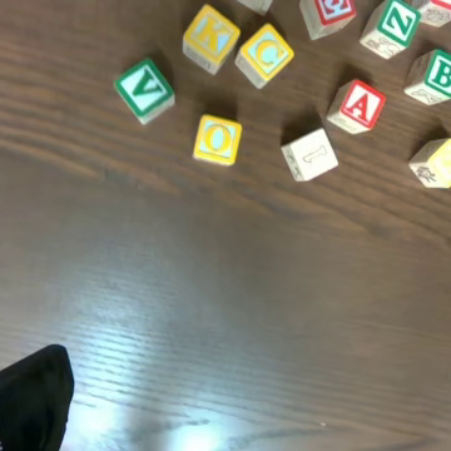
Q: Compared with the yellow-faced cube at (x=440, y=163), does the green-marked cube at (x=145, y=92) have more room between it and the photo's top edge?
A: no
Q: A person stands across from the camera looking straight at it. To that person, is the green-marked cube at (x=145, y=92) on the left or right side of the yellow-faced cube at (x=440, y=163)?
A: right
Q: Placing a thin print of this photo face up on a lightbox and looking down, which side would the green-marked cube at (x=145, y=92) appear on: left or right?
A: left
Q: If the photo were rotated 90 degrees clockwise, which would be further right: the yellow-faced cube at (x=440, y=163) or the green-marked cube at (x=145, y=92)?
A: the green-marked cube
